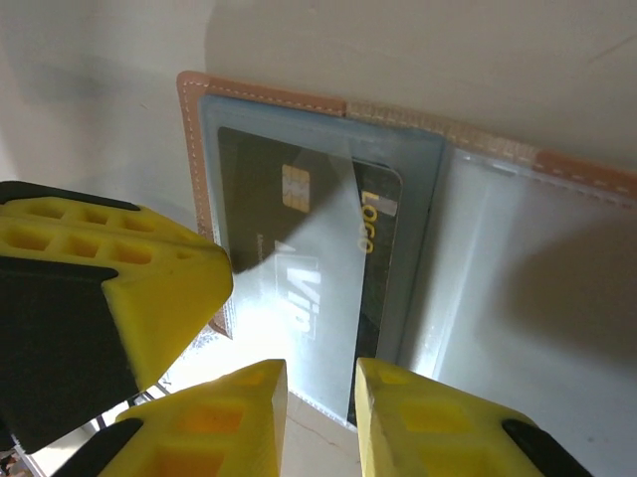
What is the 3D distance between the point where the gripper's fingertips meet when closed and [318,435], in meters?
0.087

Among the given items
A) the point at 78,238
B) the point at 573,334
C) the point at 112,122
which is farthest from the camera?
the point at 112,122

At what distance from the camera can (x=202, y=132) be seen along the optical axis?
0.115 meters

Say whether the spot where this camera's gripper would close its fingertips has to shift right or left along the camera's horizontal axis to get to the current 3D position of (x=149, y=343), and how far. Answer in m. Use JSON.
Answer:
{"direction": "left", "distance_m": 0.044}

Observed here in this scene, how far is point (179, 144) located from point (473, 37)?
10.4 cm

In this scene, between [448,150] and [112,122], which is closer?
[448,150]

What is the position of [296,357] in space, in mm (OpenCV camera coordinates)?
(-7, 40, 130)

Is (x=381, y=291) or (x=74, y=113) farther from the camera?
(x=74, y=113)

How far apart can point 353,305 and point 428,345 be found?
0.021 meters

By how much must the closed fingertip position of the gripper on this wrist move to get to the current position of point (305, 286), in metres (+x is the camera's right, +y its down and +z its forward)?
(-0.005, -0.020, 0.016)

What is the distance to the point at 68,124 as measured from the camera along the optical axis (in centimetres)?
18.9

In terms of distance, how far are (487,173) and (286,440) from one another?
0.163 metres

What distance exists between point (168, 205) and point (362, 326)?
0.330 feet

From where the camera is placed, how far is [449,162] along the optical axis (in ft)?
0.251

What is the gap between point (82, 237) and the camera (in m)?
0.104

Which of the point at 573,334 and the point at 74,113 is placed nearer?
the point at 573,334

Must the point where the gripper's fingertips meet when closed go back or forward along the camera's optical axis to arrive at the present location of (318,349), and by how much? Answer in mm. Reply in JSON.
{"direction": "forward", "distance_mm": 26}

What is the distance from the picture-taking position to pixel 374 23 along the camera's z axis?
8.0cm

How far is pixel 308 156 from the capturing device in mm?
91

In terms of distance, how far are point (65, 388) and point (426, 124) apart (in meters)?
0.106

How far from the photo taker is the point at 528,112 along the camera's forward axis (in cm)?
7.0

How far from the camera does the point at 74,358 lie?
0.094 m

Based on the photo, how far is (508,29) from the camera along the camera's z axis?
2.64 inches

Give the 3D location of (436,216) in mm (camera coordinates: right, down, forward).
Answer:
(24, -5, 80)

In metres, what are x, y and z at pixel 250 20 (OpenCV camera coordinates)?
(-0.017, -0.056, 0.099)

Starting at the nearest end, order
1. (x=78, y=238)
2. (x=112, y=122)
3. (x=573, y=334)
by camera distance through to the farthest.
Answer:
(x=573, y=334), (x=78, y=238), (x=112, y=122)

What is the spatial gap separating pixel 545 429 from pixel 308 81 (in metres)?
0.096
